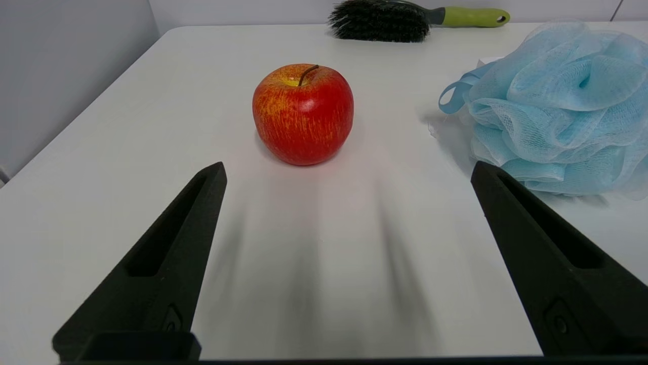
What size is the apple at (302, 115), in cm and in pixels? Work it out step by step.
Actual size ≈ 8.2 cm
Edge pixels: (302, 63), (302, 166)
Size in pixels = 166 − 63 = 103 px
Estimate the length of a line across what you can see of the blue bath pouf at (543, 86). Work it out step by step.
Actual size ≈ 11.9 cm
Edge pixels: (543, 25), (543, 192)
Size in pixels = 192 − 25 = 167 px
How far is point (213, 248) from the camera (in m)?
0.216
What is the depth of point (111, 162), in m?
0.286
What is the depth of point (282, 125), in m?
0.239
